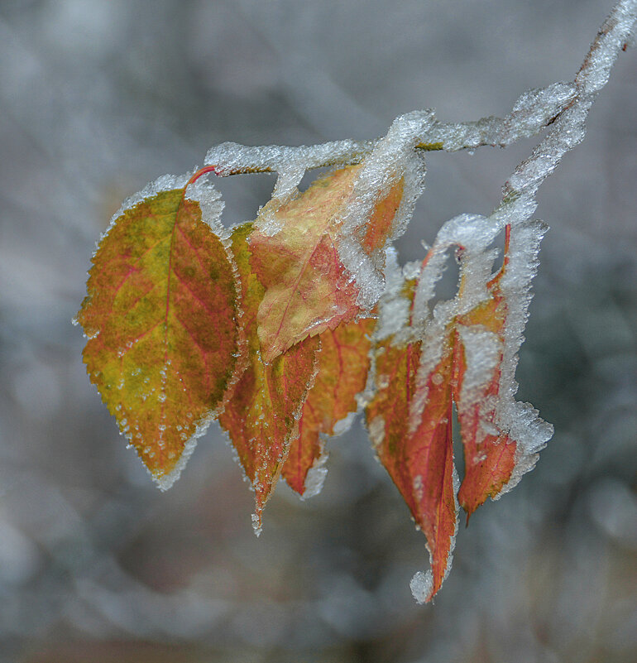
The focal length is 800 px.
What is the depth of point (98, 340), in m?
0.115
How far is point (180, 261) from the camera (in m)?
0.113
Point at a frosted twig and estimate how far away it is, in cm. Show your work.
Location: (430, 140)
Endpoints: (207, 165), (572, 100)
Size in the image = sqrt((572 - 207)^2 + (165 - 100)^2) = 371 px
Physical size ≈ 5.2 cm
Depth = focal length * physical size / size in the image = 800 * 5.2 / 371 = 11.2 cm
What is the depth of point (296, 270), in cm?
10.2
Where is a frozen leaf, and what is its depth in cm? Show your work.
Location: (418, 438)
Endpoints: (393, 294), (438, 589)
Size in the image = sqrt((438 - 393)^2 + (589 - 294)^2) = 298 px
Physical size ≈ 4.2 cm
Depth = focal length * physical size / size in the image = 800 * 4.2 / 298 = 11.3 cm
